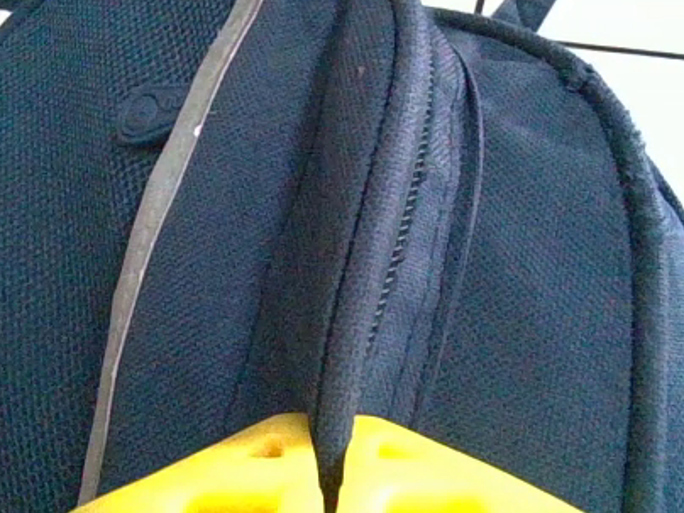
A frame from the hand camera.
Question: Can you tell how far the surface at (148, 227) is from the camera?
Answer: 13.7 cm

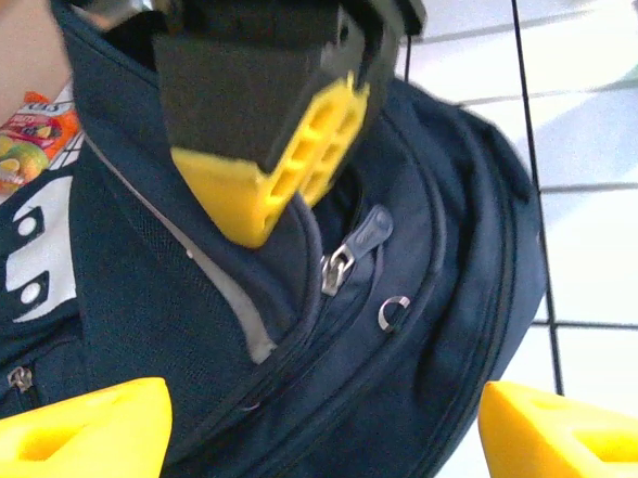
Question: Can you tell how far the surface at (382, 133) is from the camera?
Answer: 20.4 cm

